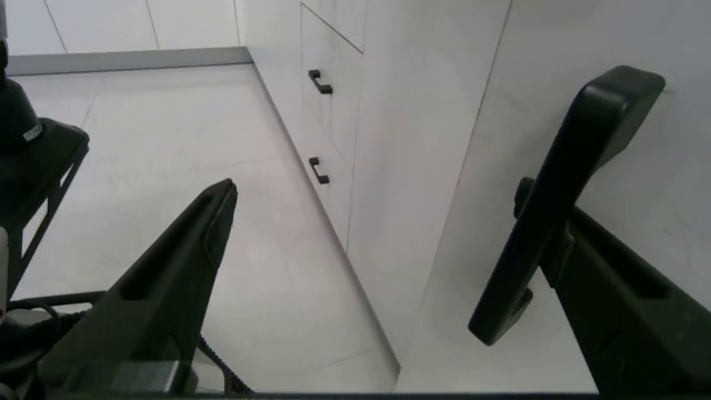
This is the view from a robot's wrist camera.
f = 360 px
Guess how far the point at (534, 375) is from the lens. 30.4cm
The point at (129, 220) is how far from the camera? 99.0cm
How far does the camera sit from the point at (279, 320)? 77.9cm
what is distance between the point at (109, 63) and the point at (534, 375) 194.5cm
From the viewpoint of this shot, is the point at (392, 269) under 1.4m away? yep
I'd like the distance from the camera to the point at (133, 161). 118.2cm
